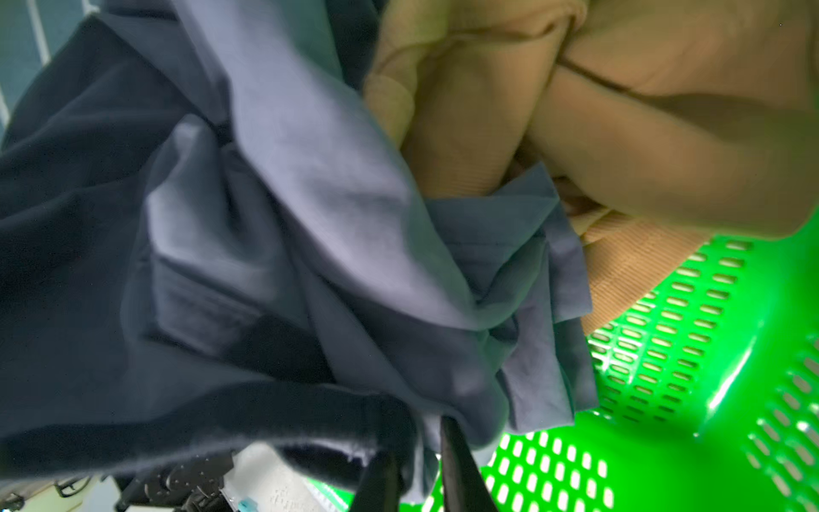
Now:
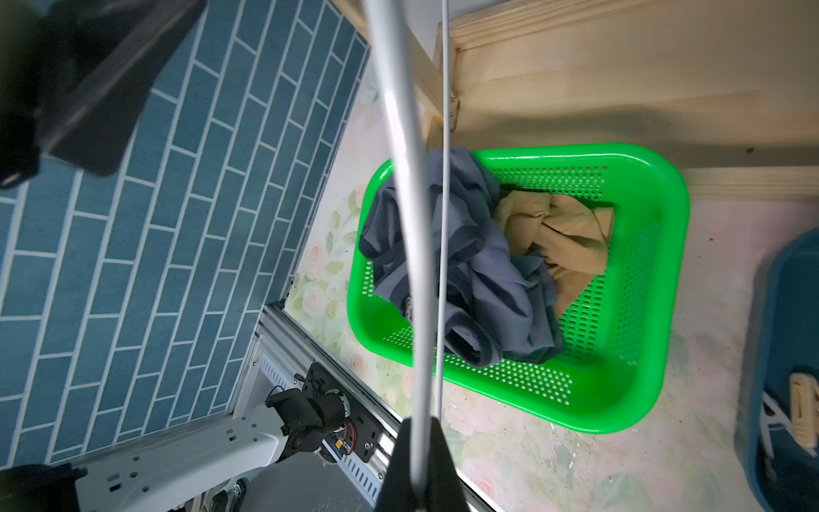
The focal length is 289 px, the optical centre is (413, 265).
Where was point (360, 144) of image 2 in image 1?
out of view
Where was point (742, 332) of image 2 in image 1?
out of view
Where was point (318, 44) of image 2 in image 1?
out of view
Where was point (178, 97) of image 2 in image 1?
out of view
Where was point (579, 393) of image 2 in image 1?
out of view
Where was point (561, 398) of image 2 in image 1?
out of view
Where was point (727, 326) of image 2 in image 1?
out of view
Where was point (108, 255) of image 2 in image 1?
out of view
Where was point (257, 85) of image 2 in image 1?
out of view
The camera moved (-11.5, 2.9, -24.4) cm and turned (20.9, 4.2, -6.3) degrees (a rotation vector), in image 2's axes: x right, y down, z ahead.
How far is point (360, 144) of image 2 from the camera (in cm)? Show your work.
In image 1: out of view, so can't triangulate
Depth by eye: about 59.6 cm
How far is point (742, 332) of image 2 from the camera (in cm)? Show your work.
In image 1: out of view, so can't triangulate
Depth by eye: about 29.5 cm
